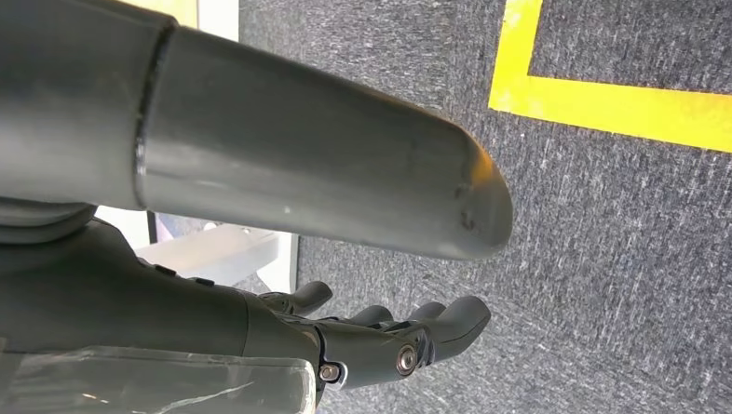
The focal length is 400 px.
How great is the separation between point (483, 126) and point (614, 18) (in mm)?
251

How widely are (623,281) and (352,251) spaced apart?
652mm

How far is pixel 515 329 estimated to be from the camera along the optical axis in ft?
2.421

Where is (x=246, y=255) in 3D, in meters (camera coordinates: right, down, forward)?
(-0.369, 0.150, 1.240)

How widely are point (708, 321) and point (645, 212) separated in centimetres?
16.0

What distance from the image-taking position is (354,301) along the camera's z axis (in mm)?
1111

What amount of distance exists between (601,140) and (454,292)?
1.341 feet

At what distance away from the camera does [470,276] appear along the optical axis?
800mm

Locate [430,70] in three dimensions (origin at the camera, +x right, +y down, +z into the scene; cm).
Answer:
(13.0, -27.5, 80.7)

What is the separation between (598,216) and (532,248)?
0.125 meters

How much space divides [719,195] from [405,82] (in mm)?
575

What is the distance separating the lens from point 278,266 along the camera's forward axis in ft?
4.543

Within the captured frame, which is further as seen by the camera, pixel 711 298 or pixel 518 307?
pixel 518 307

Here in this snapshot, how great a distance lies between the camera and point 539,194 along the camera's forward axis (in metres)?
0.667

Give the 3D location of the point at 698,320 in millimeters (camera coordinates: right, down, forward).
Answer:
(446, 152, 525)

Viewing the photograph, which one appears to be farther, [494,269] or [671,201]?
[494,269]

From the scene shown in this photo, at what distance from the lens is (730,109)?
1.545ft

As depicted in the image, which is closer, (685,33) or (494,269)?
(685,33)

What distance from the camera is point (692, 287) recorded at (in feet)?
1.721

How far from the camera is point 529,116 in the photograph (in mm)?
661

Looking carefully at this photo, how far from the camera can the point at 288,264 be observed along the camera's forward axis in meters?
1.337
